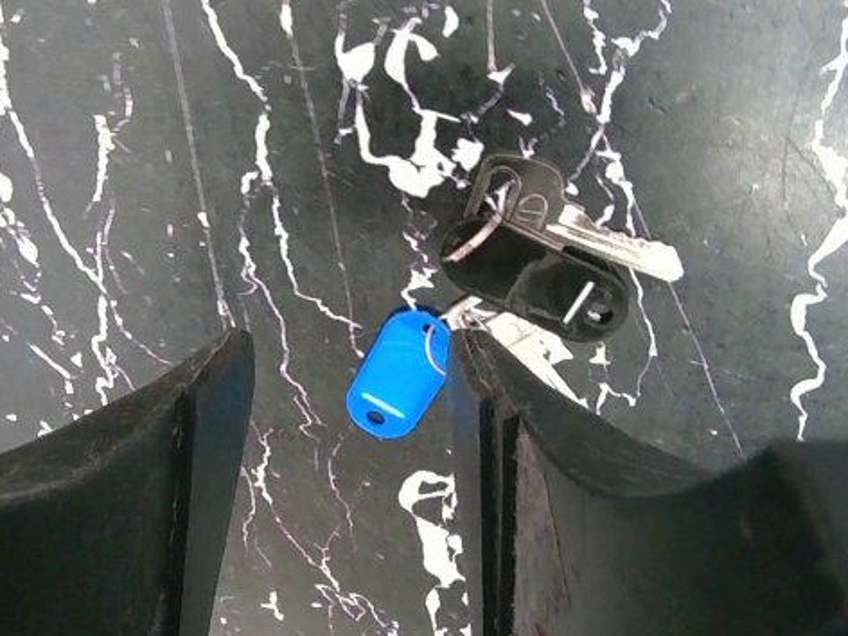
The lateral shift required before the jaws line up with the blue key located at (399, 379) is 1.2cm to the right.
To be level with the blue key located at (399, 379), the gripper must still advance 2.0cm.
